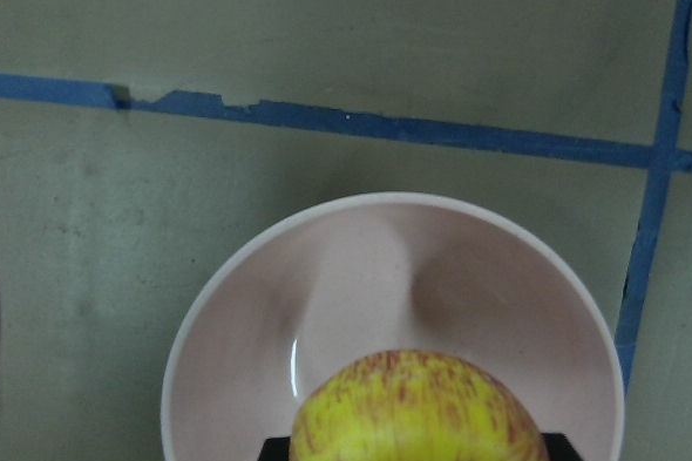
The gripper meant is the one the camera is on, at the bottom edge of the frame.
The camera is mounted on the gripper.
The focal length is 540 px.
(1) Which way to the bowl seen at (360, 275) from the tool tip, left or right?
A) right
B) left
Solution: B
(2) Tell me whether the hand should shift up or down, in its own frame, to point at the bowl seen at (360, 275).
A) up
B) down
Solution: A
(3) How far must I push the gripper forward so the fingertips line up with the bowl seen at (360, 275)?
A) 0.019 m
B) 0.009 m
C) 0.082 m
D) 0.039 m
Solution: C
